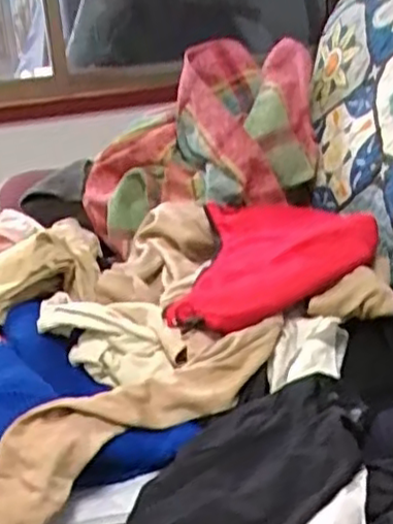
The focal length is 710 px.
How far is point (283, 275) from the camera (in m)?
0.986
